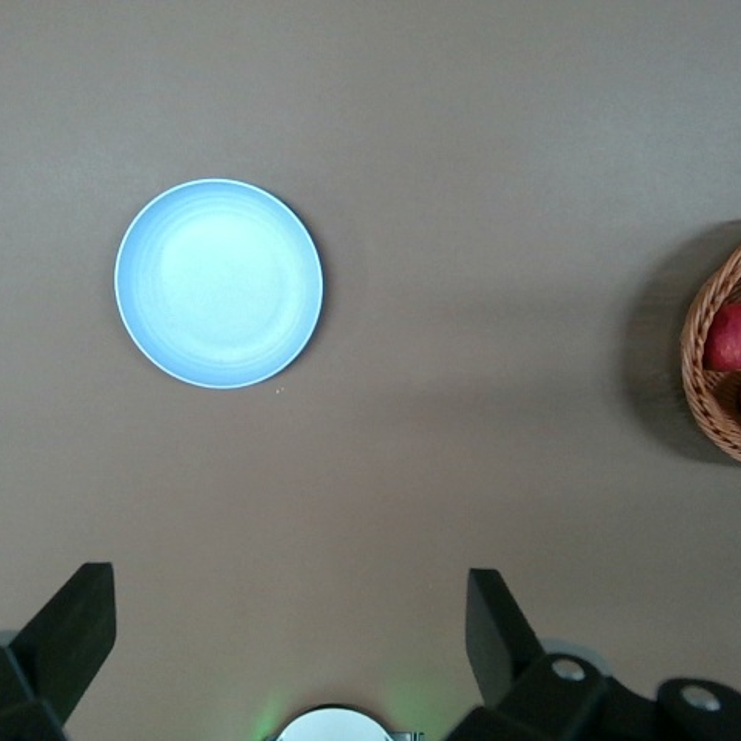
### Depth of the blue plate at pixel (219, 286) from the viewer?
58.7 cm.

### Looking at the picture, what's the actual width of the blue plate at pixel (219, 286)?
20.0 cm.

